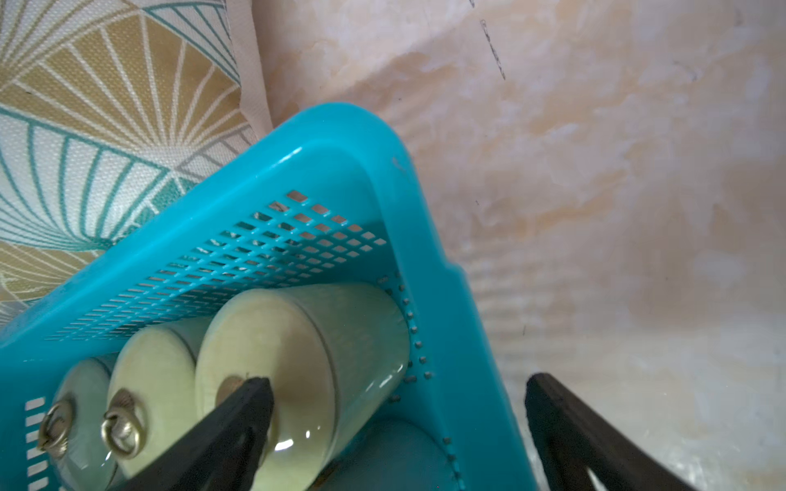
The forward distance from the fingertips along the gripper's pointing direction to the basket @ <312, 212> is 0.06 m.
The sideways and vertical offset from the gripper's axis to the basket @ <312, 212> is 0.04 m to the left and 0.04 m up.
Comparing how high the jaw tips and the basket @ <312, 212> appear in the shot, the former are lower.
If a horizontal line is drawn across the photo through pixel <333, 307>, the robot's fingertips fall below it.
